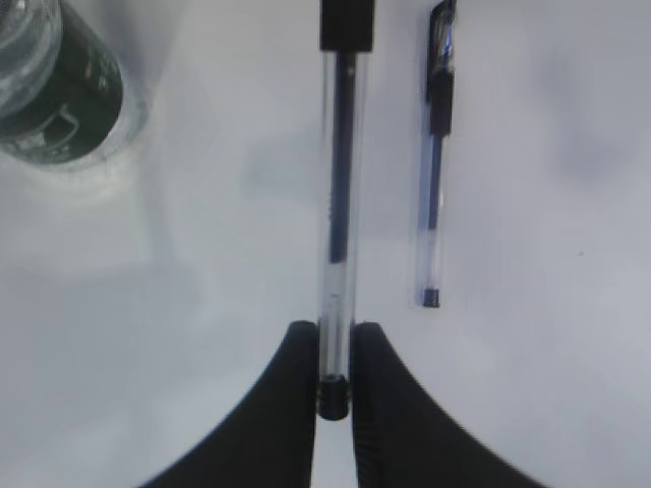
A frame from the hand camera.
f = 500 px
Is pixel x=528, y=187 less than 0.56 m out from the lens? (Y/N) Y
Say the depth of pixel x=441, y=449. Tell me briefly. 0.069 m.
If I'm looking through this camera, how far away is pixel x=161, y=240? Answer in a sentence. The camera is 0.238 m from pixel x=161, y=240.
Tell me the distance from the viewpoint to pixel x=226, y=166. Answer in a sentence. The depth is 0.243 m.
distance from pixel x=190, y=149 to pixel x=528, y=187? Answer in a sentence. It's about 0.167 m.
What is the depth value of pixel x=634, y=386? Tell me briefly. Somewhere near 0.243 m.
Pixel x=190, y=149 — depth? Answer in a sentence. Pixel x=190, y=149 sits about 0.243 m away.
